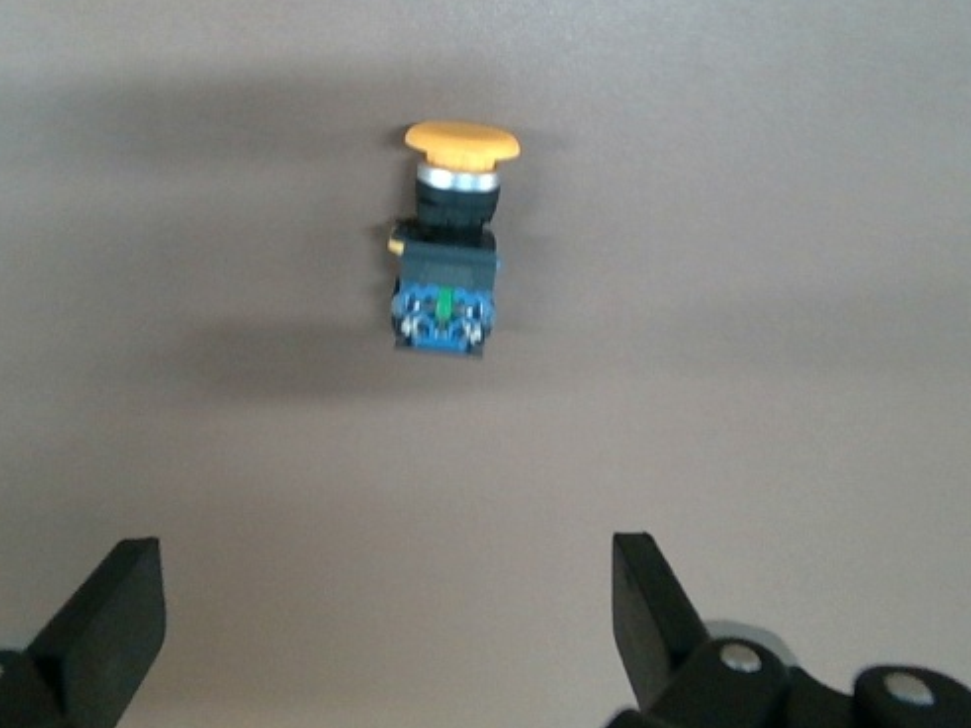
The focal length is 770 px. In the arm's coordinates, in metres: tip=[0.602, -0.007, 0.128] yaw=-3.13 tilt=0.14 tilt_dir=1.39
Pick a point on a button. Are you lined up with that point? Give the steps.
Button: pixel (449, 240)
Where the gripper would land: (413, 355)
Gap right in the picture ≈ 0.013 m
Gap up in the picture ≈ 0.042 m
Picture right, in the arm's axes = (cos(yaw), sin(yaw)) = (cos(-3.13), sin(-3.13)) = (-1.000, -0.012)
Picture up, in the arm's axes = (-sin(yaw), cos(yaw)) = (0.012, -1.000)
Move = gap right × picture right + gap up × picture up = 0.013 × (-1.000, -0.012) + 0.042 × (0.012, -1.000) = (-0.012, -0.042) m
New position = tip + move = (0.602, -0.007) + (-0.012, -0.042) = (0.590, -0.049) m
Length of the move = √((-0.012)² + (-0.042)²) = 0.044 m
Lined up (within 0.02 m)? 0.044 ≥ 0.02, so no
